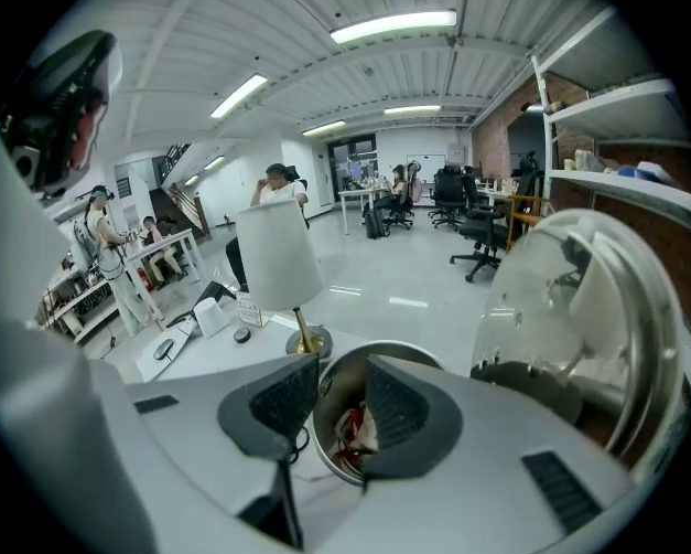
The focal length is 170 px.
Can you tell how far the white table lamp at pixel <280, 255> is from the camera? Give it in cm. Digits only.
25.0

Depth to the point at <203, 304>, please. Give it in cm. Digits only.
51.1

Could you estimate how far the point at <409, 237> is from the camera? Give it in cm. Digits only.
254.9

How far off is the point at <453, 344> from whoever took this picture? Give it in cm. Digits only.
87.1

